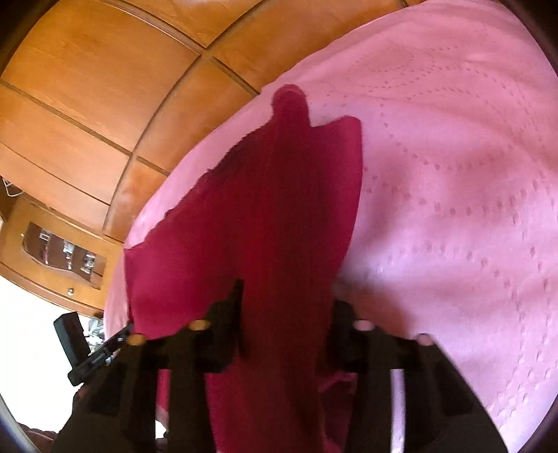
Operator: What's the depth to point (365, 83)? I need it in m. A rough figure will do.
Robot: approximately 0.17 m
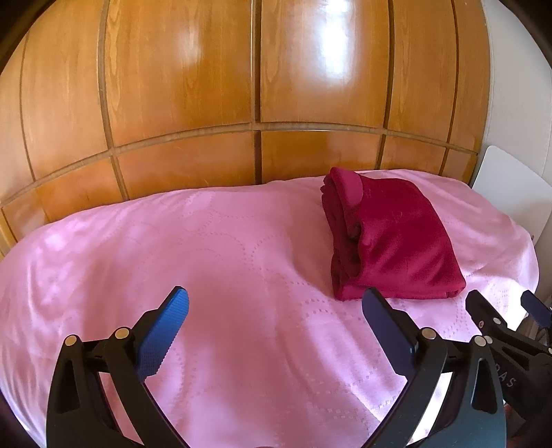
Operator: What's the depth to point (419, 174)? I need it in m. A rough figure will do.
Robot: approximately 0.62 m
